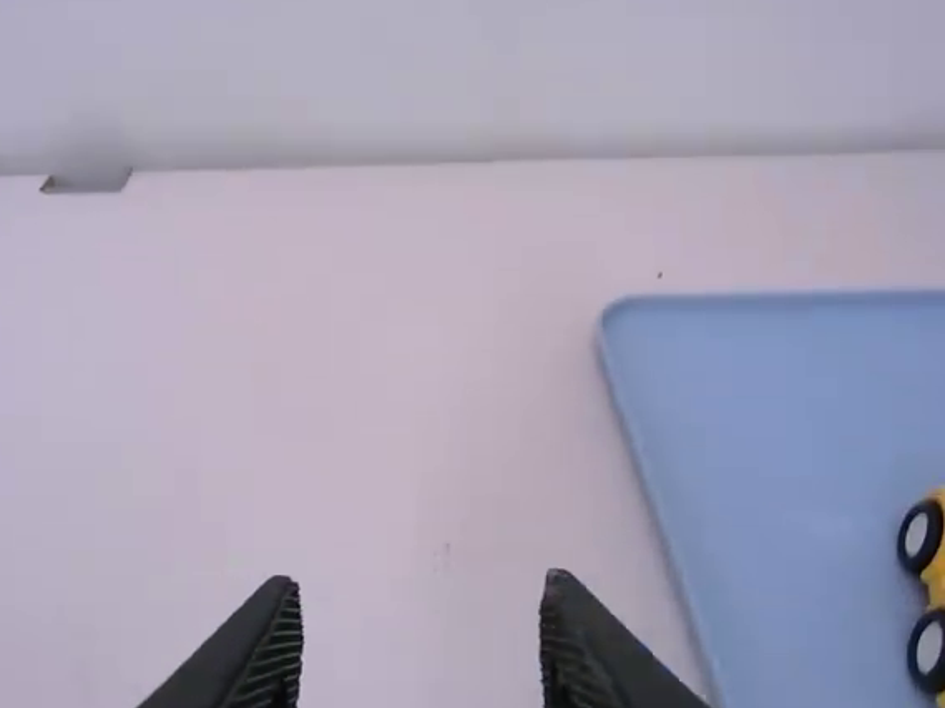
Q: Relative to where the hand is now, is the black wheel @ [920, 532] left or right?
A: right
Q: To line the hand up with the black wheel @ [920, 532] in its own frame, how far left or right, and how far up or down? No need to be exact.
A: 19 centimeters to the right; 9 centimeters down
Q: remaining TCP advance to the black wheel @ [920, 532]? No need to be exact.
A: about 13 centimeters
